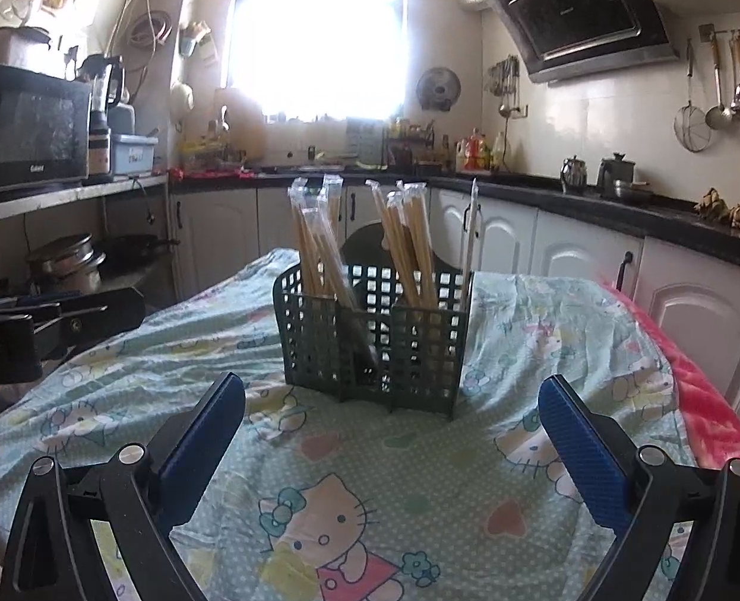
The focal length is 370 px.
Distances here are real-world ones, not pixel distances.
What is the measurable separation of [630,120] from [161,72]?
7.256 ft

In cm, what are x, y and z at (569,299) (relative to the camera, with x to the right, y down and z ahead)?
(35.0, 0.2, 57.6)

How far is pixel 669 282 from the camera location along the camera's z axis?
0.53 metres

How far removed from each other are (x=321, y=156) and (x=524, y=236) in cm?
126.9

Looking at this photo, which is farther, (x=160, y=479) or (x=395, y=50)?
(x=395, y=50)

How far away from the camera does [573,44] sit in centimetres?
107.1

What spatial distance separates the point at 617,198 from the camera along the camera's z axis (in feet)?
3.02

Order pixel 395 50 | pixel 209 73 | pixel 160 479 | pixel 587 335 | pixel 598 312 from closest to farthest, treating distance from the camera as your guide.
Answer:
pixel 160 479, pixel 587 335, pixel 598 312, pixel 209 73, pixel 395 50

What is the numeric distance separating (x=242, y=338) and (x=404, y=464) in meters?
0.28

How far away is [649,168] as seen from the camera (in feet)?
3.20

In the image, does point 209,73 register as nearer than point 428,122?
Yes

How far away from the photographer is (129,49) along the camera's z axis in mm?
1219

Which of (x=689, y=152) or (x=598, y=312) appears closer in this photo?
(x=598, y=312)

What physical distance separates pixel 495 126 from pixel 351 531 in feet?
7.40

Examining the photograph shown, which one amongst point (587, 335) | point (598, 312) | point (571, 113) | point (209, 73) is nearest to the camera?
point (587, 335)

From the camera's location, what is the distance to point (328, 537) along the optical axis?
0.20 m

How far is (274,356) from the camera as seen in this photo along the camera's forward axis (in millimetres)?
422

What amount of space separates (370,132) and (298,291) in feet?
6.40

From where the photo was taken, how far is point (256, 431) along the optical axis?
0.961 ft

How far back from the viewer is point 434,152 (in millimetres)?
2054

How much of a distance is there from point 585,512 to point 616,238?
2.202 ft

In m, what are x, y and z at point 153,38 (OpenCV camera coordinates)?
(-1.094, -1.245, 1.199)

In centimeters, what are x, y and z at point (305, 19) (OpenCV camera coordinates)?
(-44.1, -175.8, 177.8)
